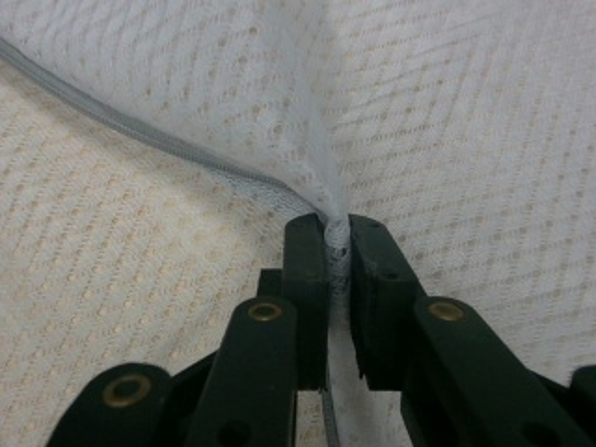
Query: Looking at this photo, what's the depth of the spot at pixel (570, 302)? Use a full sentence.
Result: From where the picture was taken, the spot at pixel (570, 302) is about 0.141 metres away.
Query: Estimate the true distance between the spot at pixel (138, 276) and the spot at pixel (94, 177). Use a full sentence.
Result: The estimated distance from the spot at pixel (94, 177) to the spot at pixel (138, 276) is 0.044 metres.
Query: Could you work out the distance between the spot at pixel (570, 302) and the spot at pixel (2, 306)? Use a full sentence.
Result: A straight line from the spot at pixel (570, 302) to the spot at pixel (2, 306) would be 0.206 metres long.
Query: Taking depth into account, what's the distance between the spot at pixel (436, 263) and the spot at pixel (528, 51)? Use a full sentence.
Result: The distance of the spot at pixel (436, 263) from the spot at pixel (528, 51) is about 0.092 metres.
